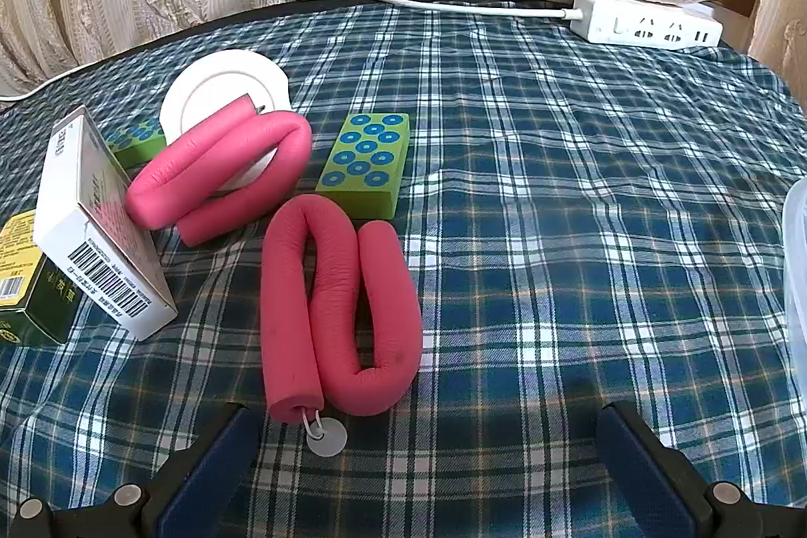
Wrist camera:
The real width of the pink foam roller at (309,347) is roughly 0.047 metres.
Straight-line distance, the power strip at (609,19) to the pink foam roller at (309,347): 0.359 metres.
